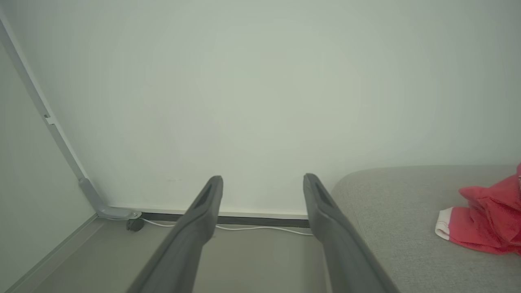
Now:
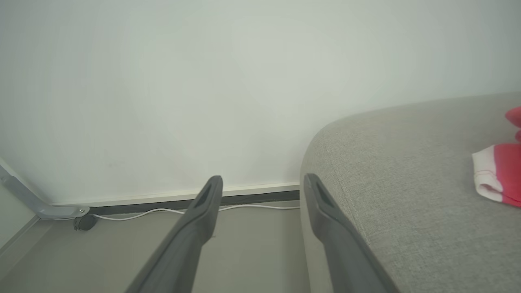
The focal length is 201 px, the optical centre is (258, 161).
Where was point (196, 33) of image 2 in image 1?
[259, 97]
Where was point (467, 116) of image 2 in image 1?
[447, 183]
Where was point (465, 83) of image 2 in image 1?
[463, 150]
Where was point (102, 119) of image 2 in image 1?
[174, 146]
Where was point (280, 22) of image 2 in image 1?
[321, 97]
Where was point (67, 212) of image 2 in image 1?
[123, 214]
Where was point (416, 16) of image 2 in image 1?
[422, 101]
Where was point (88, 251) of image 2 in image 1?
[137, 249]
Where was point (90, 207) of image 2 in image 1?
[142, 212]
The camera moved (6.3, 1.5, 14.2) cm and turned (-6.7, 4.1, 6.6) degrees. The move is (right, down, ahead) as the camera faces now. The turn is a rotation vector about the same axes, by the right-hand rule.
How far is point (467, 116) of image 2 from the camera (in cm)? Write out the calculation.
Match in image 1: (447, 183)
Lens distortion: too large to triangulate
Estimated depth ≈ 23.3 cm
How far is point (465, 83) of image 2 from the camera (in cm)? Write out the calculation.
Match in image 1: (463, 150)
Lens distortion: too large to triangulate
Estimated depth ≈ 42.4 cm
